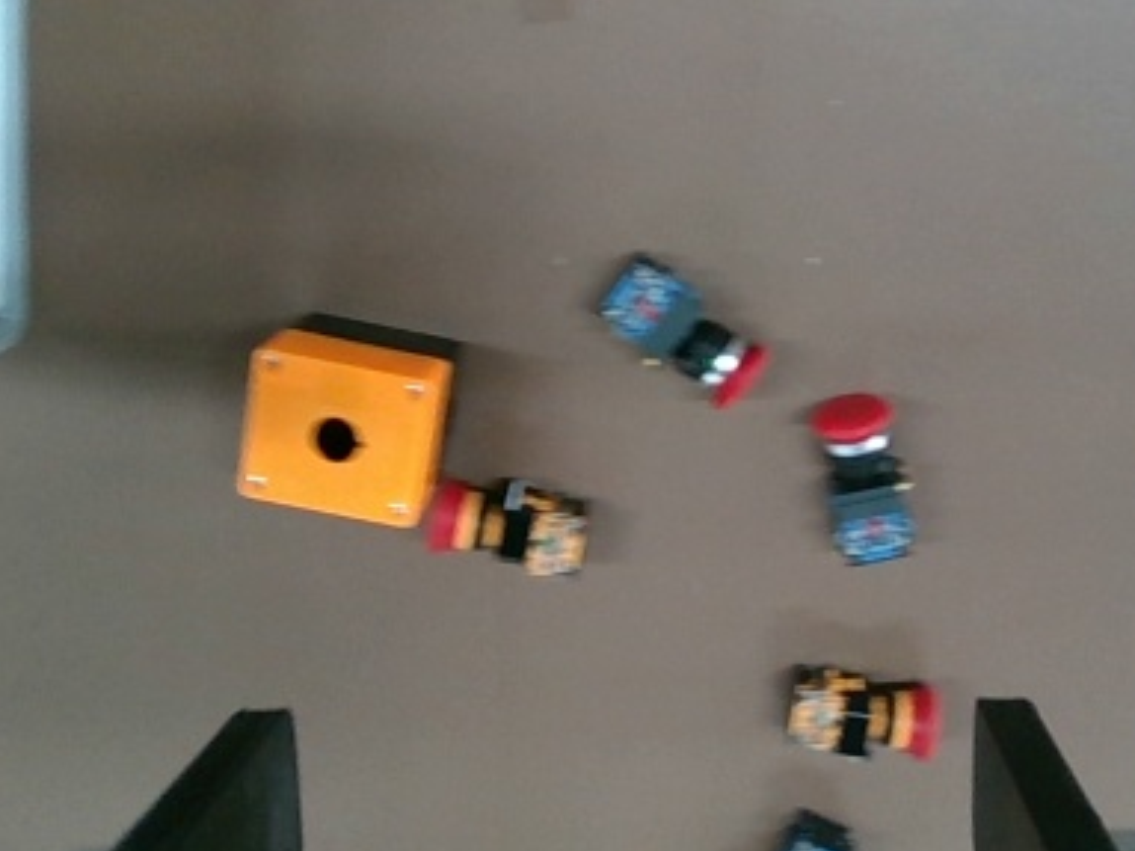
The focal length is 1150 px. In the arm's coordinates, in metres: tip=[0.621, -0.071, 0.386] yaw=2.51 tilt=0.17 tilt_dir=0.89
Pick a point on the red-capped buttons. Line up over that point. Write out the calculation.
Red-capped buttons: pixel (863, 472)
Going straight down, the gripper lands at: (698, 212)
Error right in the image: about 0.078 m
Error up in the image: about -0.125 m
Image right, in the arm's axes = (cos(yaw), sin(yaw)) = (cos(2.51), sin(2.51)) = (-0.807, 0.590)
Image up, in the arm's axes = (-sin(yaw), cos(yaw)) = (-0.590, -0.807)
Move = error right * image right + error up * image up = 0.078 * (-0.807, 0.590) + (-0.125) * (-0.590, -0.807) = (0.011, 0.147) m
Target = tip + move = (0.621, -0.071) + (0.011, 0.147) = (0.632, 0.076) m
Distance to move = sqrt(0.011^2 + 0.147^2) = 0.147 m
Lined up already (within 0.02 m)? 0.147 >= 0.02, so no
